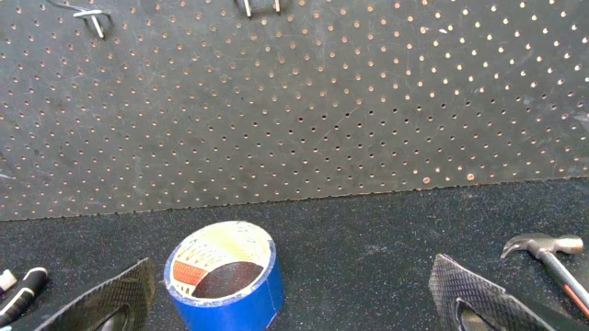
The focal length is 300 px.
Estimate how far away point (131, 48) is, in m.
0.313
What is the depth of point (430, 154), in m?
0.347
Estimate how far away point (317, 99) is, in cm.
32.7
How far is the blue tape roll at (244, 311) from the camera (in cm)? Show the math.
Real size ~ 9.0 cm
Edges: (164, 276), (280, 276)
Size in pixels = 280 - 164 = 116 px
Distance from the camera = focal length * real size / size in pixels = 300 * 9.0 / 116 = 23.3 cm
